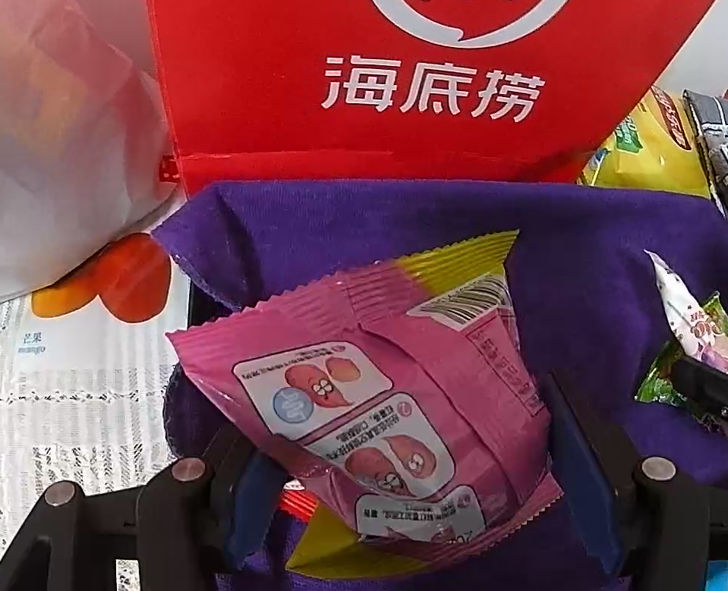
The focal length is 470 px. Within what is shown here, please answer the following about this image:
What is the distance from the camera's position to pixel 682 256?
260 millimetres

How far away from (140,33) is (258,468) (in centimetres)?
26.2

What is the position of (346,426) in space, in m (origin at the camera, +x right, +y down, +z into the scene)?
(-0.004, 0.025, 0.087)

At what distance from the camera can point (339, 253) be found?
23.0cm

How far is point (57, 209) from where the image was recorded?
0.169 meters

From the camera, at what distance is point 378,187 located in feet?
0.712

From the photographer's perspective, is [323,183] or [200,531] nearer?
[200,531]

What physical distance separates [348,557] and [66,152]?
17.9 cm

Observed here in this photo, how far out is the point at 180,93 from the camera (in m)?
0.161

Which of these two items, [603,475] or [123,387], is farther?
[123,387]

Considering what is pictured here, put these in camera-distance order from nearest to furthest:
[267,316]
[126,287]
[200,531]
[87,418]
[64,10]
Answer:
[200,531] → [267,316] → [64,10] → [87,418] → [126,287]

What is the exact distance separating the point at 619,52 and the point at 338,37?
0.123 m

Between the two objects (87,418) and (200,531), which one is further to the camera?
(87,418)

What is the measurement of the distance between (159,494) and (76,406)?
149 mm

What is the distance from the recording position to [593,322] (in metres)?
0.237

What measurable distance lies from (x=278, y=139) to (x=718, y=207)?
1.056 feet

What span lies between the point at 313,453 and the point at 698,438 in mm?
238

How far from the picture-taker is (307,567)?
4.24 inches

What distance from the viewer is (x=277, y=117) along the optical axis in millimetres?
184

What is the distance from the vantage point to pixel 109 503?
0.240 feet

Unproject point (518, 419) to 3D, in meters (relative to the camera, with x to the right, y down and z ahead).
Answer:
(0.032, 0.027, 0.093)

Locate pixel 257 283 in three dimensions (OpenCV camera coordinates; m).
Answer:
(-0.050, -0.005, 0.214)

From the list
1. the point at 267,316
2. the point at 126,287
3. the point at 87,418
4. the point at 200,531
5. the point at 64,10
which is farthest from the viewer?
the point at 126,287
